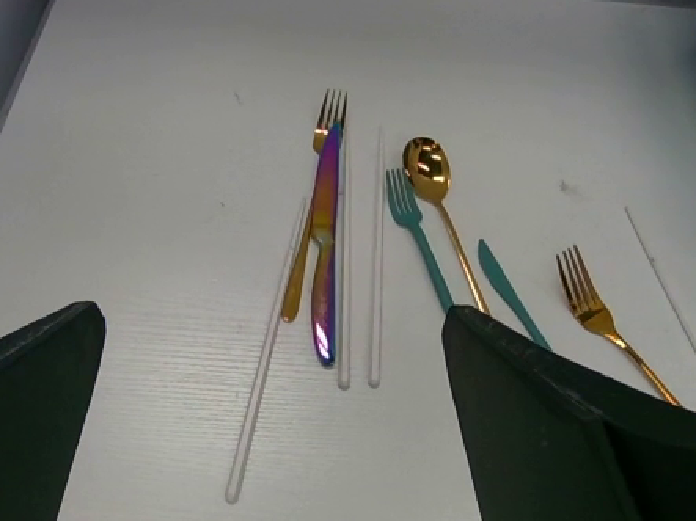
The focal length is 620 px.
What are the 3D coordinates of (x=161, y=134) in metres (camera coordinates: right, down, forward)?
(-0.156, -0.106, 0.500)

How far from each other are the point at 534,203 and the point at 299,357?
235mm

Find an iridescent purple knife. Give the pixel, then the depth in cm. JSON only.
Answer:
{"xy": [327, 237], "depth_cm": 46.6}

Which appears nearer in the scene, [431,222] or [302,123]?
[431,222]

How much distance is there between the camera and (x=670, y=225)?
20.39 inches

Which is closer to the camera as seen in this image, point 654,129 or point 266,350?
point 266,350

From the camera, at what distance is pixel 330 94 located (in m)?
0.542

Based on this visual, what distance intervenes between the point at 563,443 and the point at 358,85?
1.643 feet

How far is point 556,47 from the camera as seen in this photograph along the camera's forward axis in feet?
1.999

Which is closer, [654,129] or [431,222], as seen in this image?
[431,222]

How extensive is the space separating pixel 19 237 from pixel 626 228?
473 mm

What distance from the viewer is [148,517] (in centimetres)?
36.1

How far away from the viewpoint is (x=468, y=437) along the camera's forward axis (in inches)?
5.28

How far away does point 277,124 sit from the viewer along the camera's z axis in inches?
20.45

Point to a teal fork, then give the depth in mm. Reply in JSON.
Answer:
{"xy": [412, 229], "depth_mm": 481}

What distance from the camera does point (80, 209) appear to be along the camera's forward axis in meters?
0.456

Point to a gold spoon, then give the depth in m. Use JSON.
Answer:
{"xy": [426, 167], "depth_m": 0.491}

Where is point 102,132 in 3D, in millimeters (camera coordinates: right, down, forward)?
(-204, -107, 494)

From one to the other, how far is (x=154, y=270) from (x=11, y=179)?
0.476 feet

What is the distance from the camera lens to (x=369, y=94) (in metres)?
0.549
